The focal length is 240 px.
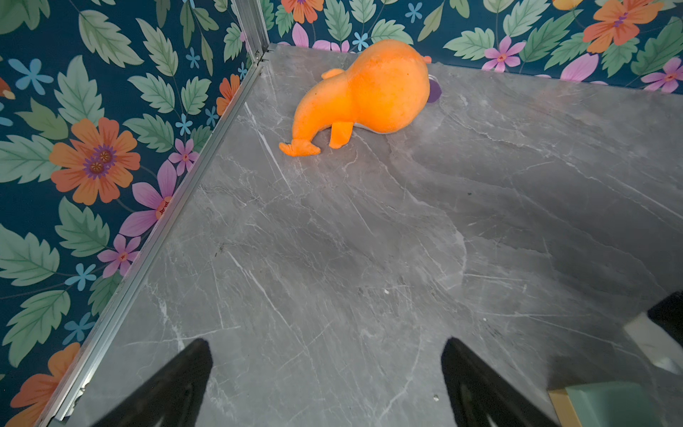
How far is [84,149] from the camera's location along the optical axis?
0.280 metres

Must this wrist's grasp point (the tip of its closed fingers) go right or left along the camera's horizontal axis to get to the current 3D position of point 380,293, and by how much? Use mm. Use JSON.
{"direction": "right", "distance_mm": 58}

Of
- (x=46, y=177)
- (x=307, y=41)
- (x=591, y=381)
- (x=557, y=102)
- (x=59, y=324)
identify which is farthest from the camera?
(x=307, y=41)

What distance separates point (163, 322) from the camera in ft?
0.929

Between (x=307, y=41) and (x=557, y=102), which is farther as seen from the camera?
(x=307, y=41)

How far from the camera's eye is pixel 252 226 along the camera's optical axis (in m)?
0.328

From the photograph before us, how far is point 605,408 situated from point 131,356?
0.474 meters

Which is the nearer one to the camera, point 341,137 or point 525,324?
point 525,324

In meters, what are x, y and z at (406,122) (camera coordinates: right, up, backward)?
(0.107, 0.121, -0.336)

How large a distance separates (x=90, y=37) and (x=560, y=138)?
61.9cm

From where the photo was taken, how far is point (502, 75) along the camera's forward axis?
1.361 ft

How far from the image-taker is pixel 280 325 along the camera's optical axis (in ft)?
0.899

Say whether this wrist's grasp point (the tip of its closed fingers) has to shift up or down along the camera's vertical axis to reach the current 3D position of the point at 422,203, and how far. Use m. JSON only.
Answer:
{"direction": "up", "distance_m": 0.064}

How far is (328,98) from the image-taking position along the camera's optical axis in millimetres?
337

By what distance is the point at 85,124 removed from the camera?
0.277 meters

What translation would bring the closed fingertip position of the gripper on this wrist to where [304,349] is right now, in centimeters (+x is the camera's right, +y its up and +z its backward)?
(-2.8, -8.8, -16.7)

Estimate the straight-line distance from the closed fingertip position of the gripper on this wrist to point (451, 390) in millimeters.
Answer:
49

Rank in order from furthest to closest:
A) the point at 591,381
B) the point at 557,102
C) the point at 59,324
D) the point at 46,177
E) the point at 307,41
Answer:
the point at 307,41, the point at 557,102, the point at 59,324, the point at 46,177, the point at 591,381

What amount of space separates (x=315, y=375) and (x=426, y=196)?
0.806 ft

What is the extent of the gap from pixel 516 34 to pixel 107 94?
59.0 centimetres

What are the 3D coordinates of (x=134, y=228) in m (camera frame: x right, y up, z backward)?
(-0.290, -0.020, -0.355)

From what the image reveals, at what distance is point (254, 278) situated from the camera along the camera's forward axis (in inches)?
11.73

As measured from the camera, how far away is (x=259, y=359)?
261 millimetres

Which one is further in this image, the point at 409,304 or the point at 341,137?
the point at 341,137

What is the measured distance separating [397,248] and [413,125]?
0.196 meters

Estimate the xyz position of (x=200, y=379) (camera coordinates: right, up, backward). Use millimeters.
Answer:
(-44, -53, -81)

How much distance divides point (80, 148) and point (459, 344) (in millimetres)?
404
